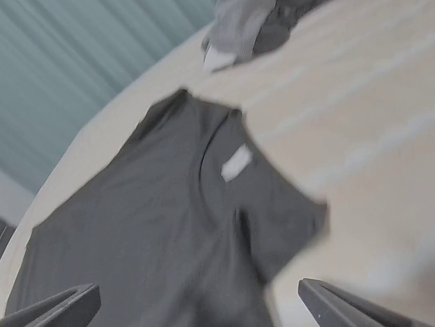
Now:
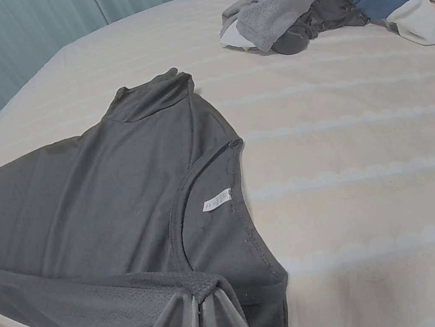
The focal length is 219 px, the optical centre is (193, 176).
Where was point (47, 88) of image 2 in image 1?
[66, 167]
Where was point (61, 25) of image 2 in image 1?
[73, 110]
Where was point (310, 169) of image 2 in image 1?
[337, 150]
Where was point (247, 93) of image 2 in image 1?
[240, 102]
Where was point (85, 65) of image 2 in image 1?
[96, 137]
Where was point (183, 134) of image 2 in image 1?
[181, 166]
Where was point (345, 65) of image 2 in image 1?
[334, 33]
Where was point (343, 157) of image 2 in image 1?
[373, 120]
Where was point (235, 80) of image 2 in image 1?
[226, 95]
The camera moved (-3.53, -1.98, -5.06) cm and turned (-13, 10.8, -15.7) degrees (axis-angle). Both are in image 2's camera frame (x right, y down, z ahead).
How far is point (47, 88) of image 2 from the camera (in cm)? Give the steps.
Same point in image 1: (66, 167)
Lens distortion: too large to triangulate
Estimated depth ≈ 69.1 cm
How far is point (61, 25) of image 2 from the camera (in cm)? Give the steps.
Same point in image 1: (73, 110)
Lens distortion: too large to triangulate
Estimated depth ≈ 129.5 cm
